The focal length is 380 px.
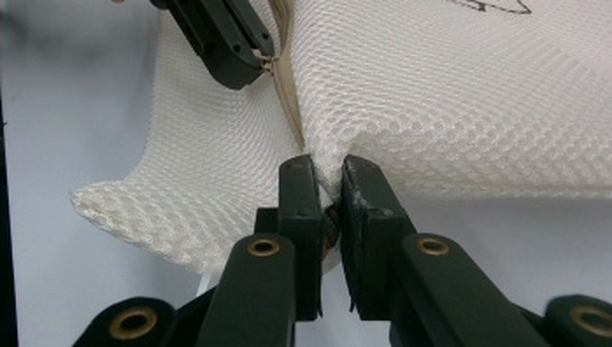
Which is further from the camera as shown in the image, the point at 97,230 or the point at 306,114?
the point at 97,230

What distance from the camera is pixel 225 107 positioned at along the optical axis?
7.66 inches

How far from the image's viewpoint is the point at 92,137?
211 mm

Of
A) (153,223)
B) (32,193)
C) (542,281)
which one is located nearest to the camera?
(153,223)

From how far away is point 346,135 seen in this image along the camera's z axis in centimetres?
10.8

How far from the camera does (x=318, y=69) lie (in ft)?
0.45

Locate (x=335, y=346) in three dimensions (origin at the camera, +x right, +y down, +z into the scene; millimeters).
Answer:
(11, 62, 136)

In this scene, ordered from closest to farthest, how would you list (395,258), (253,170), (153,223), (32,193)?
1. (395,258)
2. (153,223)
3. (253,170)
4. (32,193)

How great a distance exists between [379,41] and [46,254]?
0.594ft

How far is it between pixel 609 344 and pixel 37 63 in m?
0.32

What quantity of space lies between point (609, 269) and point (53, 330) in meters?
0.21

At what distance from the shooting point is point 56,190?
0.19 metres

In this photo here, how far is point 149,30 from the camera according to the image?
0.852ft

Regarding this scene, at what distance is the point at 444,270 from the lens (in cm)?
6.2

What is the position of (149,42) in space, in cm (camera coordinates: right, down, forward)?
(-10.3, -8.6, 25.1)

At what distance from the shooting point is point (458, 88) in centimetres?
14.7

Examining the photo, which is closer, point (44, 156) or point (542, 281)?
point (542, 281)

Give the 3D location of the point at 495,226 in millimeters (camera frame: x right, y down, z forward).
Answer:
(73, 21, 147)

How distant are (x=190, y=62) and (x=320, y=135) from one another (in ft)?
0.45

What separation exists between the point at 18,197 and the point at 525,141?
232 millimetres

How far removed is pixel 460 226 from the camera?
0.15 metres

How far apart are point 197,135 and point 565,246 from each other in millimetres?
163
